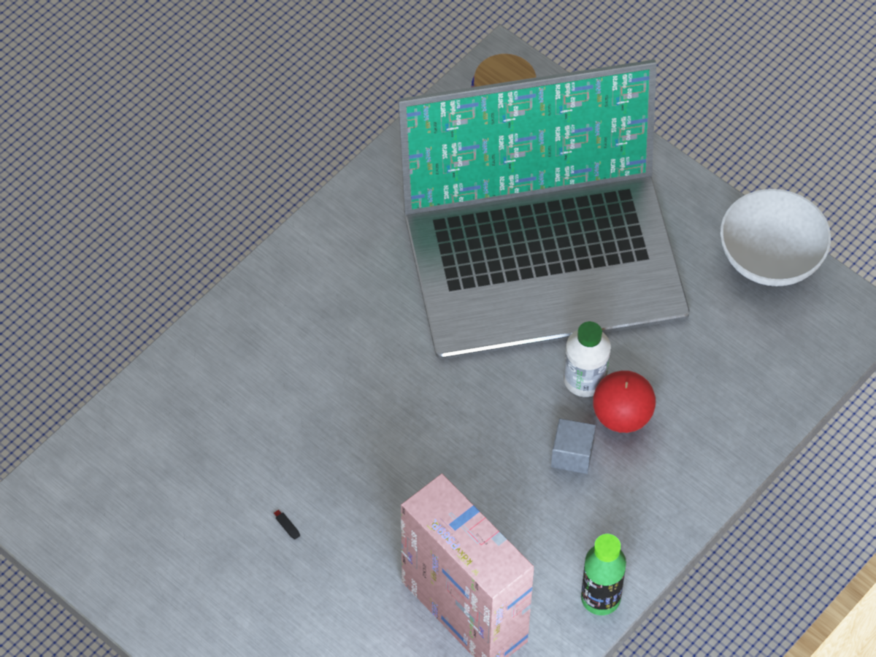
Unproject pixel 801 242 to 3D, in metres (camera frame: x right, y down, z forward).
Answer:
(0.472, -0.111, 3.578)

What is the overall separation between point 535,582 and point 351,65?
1.761 metres

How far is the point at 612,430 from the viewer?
3.415m

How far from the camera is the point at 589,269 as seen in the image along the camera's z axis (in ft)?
11.648

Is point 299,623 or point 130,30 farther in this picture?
point 130,30

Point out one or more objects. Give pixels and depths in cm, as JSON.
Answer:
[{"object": "bottle", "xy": [586, 359], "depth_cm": 339.6}]

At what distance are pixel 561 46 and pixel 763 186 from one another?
454 millimetres

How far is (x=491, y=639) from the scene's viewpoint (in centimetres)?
319.2

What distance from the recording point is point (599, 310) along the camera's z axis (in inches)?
138.51

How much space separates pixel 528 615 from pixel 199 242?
1.629 metres

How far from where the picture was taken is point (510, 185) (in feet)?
11.774

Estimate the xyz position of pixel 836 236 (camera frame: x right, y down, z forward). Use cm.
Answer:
(68.1, -15.8, 471.0)

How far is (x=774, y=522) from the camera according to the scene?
174.24 inches

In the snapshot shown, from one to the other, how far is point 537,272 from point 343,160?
1292 mm

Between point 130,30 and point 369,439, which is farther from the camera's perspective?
point 130,30

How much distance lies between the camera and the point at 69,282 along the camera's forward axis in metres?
4.652

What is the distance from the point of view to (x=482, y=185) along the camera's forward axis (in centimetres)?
357.8

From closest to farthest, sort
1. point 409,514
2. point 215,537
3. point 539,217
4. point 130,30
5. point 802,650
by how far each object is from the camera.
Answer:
point 802,650 → point 409,514 → point 215,537 → point 539,217 → point 130,30
